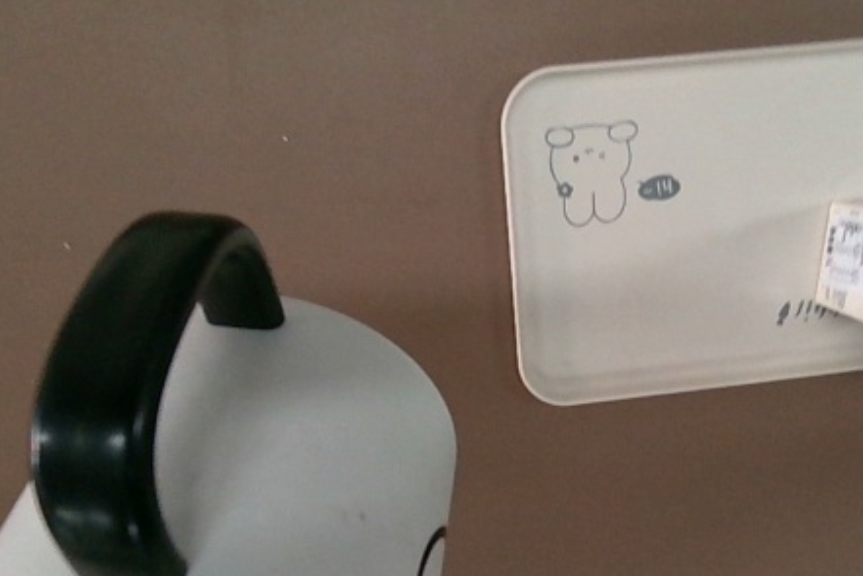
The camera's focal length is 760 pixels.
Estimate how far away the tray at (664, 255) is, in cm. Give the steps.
Real size ≈ 22.2 cm
Edge pixels: (728, 52), (758, 380)
Size in pixels = √((758 - 728)² + (380 - 52)²) = 329 px
Depth = focal length · real size / size in pixels = 760 · 22.2 / 329 = 51.3 cm
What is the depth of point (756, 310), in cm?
53.1
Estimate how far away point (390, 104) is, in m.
0.465
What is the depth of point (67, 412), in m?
0.100
